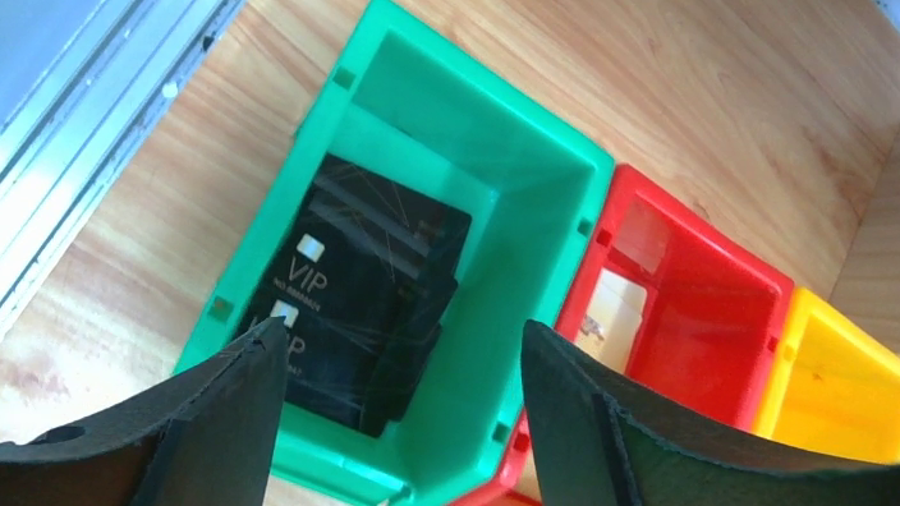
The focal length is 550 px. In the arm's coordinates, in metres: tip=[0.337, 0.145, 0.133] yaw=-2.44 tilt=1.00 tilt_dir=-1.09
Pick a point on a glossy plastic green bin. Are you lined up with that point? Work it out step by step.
Glossy plastic green bin: pixel (416, 113)
Spot straight below the gripper: (321, 319)
Error right in the image ~ 0.035 m
Error up in the image ~ 0.095 m
Image right, in the arm's axes = (cos(yaw), sin(yaw)) = (cos(-2.44), sin(-2.44)) = (-0.764, -0.645)
Image up, in the arm's axes = (-sin(yaw), cos(yaw)) = (0.645, -0.764)
Move = error right * image right + error up * image up = 0.035 * (-0.764, -0.645) + 0.095 * (0.645, -0.764) = (0.035, -0.095) m
Goal = tip + move = (0.337, 0.145) + (0.035, -0.095) = (0.372, 0.050) m
Length of the move = sqrt(0.035**2 + (-0.095)**2) = 0.101 m
Lined up (within 0.02 m)? 0.101 >= 0.02, so no
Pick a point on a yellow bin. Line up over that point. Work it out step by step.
Yellow bin: pixel (844, 395)
Spot straight below the gripper: (321, 319)
Error right in the image ~ 0.309 m
Error up in the image ~ -0.042 m
Image right, in the arm's axes = (cos(yaw), sin(yaw)) = (cos(-2.44), sin(-2.44)) = (-0.764, -0.645)
Image up, in the arm's axes = (-sin(yaw), cos(yaw)) = (0.645, -0.764)
Move = error right * image right + error up * image up = 0.309 * (-0.764, -0.645) + (-0.042) * (0.645, -0.764) = (-0.263, -0.167) m
Goal = tip + move = (0.337, 0.145) + (-0.263, -0.167) = (0.074, -0.022) m
Length of the move = sqrt((-0.263)**2 + (-0.167)**2) = 0.312 m
Lined up before the move (within 0.02 m)? 0.312 >= 0.02, so no
